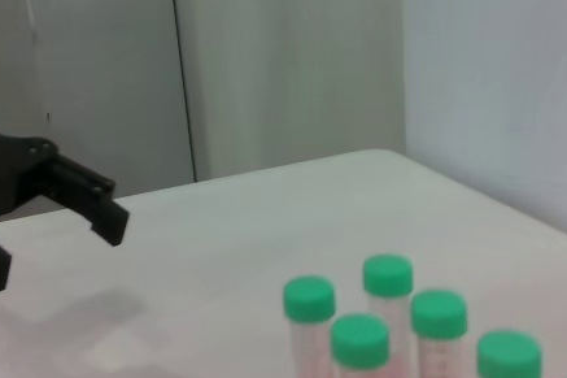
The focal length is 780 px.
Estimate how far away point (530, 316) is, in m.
0.538
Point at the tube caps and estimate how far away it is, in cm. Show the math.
Pixel: (389, 278)
Opposite edges: (363, 276), (411, 276)
Size in the image = 411 - 363 = 48 px
Actual size ≈ 1.9 cm
Distance = focal length × actual size / size in the image = 780 × 1.9 / 48 = 30.9 cm
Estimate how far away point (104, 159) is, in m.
1.818
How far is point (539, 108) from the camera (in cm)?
66.8
